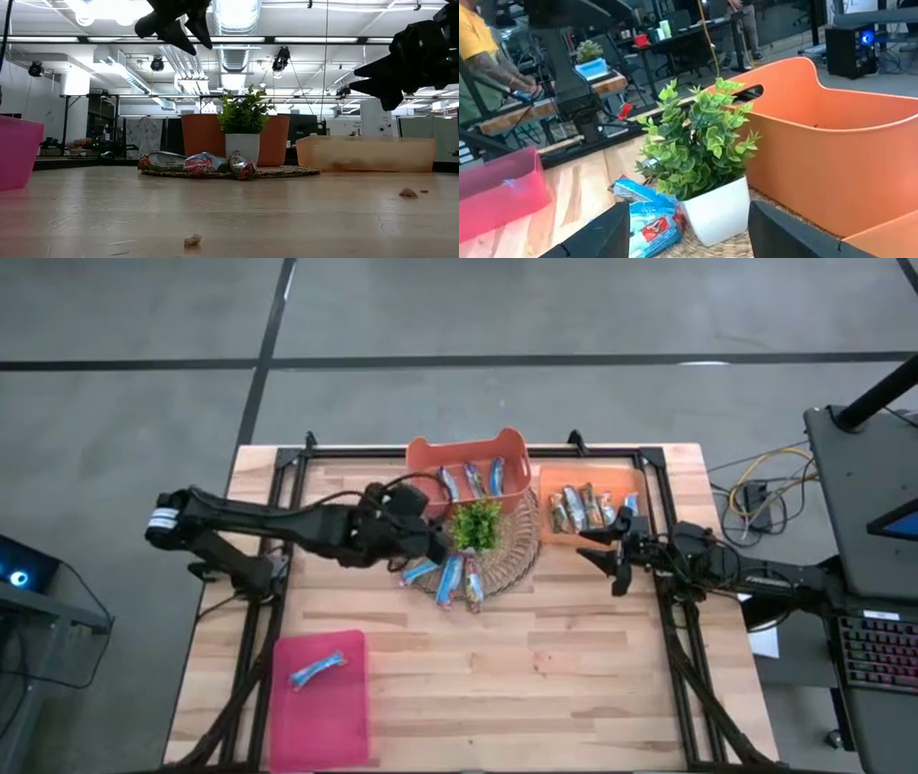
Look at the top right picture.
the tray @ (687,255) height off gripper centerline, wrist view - down: 15.4 cm
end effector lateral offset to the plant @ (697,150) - right: 1.7 cm
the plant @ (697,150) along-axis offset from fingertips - 18.0 cm
